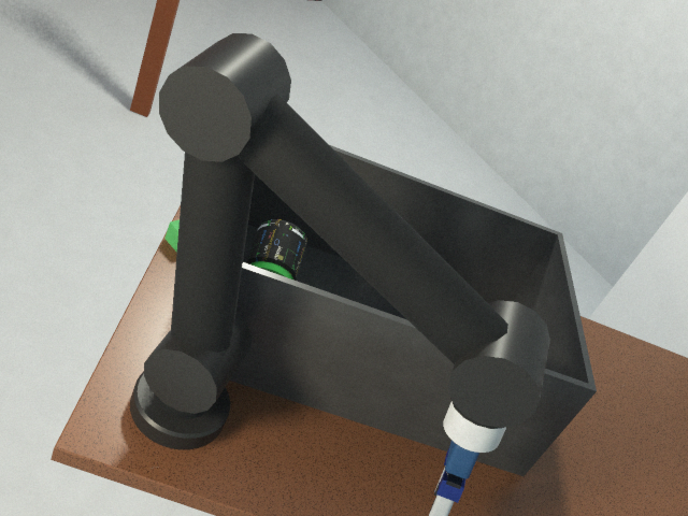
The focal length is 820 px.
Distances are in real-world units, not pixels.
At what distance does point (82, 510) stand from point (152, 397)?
1028 mm

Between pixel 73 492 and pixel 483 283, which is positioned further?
pixel 73 492

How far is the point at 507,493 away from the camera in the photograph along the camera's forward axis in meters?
1.298

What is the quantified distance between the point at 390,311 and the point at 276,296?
0.418m

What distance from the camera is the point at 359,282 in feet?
5.100

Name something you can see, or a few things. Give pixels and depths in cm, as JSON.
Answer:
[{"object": "jar", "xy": [278, 248], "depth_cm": 131.6}]

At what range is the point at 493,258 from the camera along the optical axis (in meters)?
1.560

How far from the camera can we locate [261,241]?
132.9 centimetres

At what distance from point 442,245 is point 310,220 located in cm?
67.9

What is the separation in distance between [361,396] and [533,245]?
0.488m

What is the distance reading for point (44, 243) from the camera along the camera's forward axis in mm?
2619

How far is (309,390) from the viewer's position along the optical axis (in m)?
1.260

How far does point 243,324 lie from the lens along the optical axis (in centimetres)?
112.5

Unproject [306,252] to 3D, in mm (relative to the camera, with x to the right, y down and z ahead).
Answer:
(-70, -11, 1564)

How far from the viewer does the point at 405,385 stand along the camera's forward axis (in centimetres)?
123.5

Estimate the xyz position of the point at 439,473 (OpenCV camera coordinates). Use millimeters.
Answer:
(147, 334, 1277)

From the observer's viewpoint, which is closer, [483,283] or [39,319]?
[483,283]

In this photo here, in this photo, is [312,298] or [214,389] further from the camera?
[312,298]
